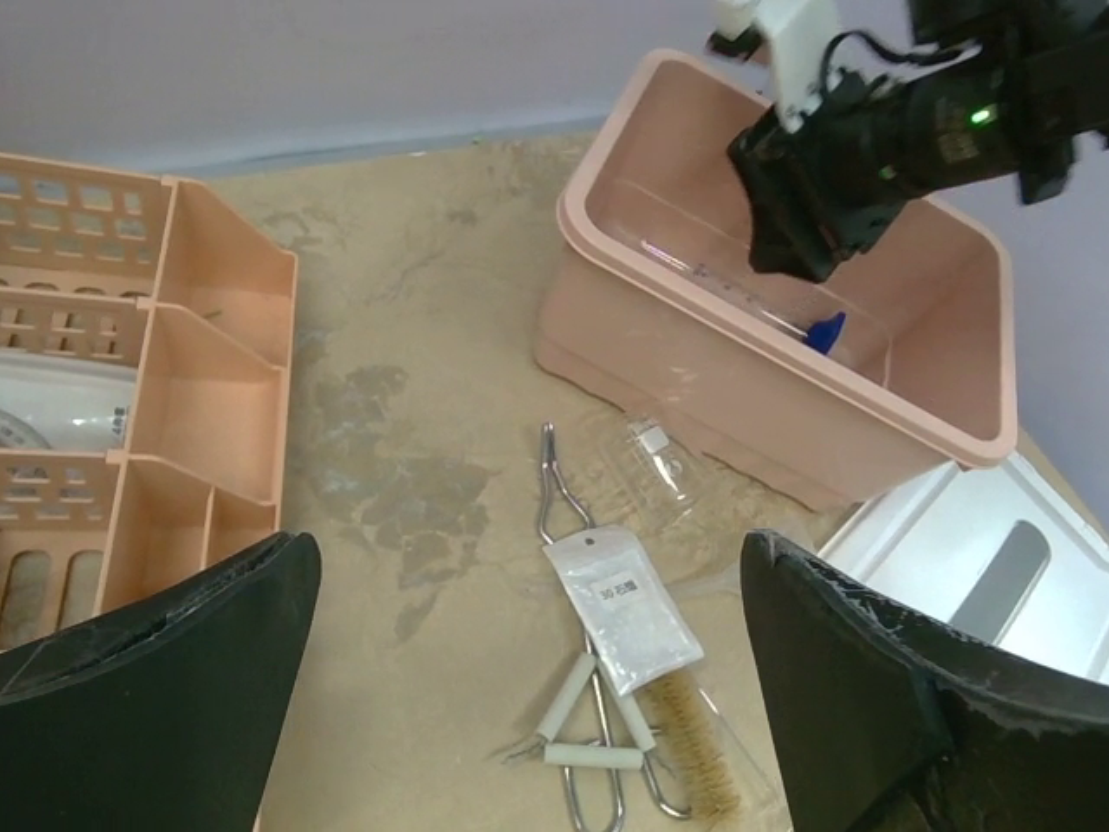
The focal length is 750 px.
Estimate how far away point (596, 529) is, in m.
0.460
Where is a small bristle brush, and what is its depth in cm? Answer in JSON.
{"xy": [680, 715], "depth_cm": 41.1}
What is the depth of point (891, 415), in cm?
40.0
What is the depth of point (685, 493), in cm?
50.4
